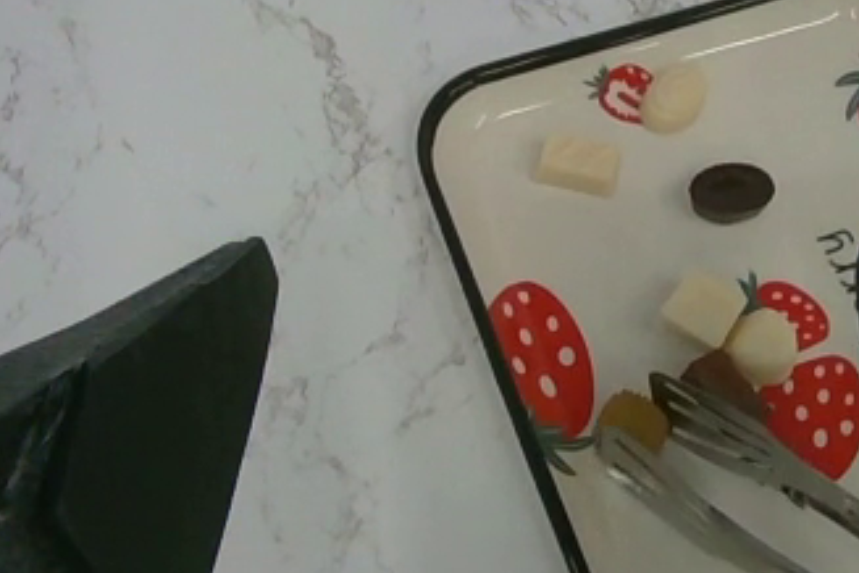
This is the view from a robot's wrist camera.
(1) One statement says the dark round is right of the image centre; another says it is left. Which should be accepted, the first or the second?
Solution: the first
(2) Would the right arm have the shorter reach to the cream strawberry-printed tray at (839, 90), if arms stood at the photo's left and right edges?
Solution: yes
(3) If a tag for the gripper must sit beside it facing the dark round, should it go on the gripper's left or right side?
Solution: right
